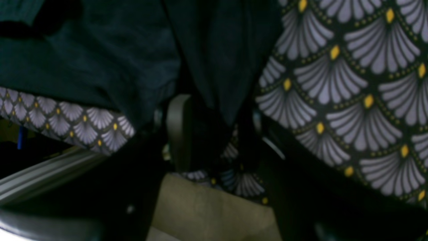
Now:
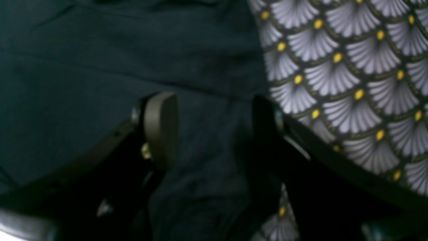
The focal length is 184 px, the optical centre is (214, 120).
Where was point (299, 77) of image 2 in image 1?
moved
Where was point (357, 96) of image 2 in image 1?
moved
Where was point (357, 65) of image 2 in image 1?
moved
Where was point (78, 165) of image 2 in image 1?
on the gripper
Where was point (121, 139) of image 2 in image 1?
on the gripper
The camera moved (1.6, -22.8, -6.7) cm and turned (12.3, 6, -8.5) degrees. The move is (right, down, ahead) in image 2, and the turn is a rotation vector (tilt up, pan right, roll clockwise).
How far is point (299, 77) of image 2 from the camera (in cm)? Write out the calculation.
Same point in image 1: it moved, so can't triangulate
Depth by eye ~ 13.6 cm
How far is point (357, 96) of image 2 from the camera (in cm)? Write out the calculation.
Same point in image 1: it moved, so can't triangulate
Depth by eye ~ 12.5 cm
